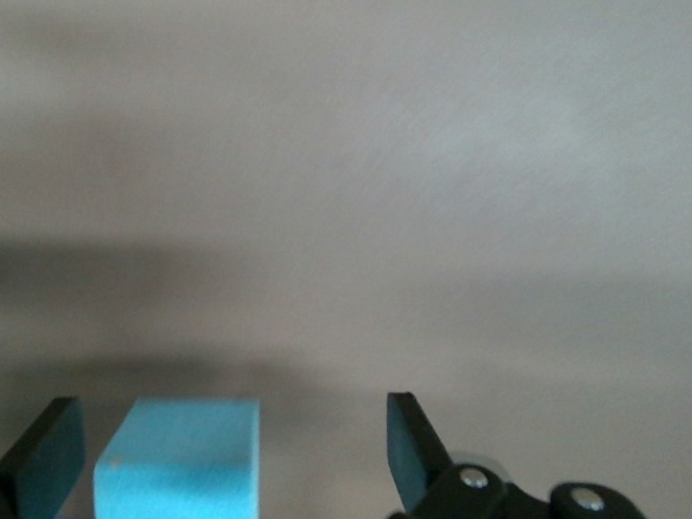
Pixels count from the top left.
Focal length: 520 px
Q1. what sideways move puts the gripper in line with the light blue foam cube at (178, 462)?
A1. 2.3 centimeters to the left

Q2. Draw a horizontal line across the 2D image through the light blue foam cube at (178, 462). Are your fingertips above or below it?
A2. above

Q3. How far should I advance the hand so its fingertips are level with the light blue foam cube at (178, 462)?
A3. 2.3 centimeters

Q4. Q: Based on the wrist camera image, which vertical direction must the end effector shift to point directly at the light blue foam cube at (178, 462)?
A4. down

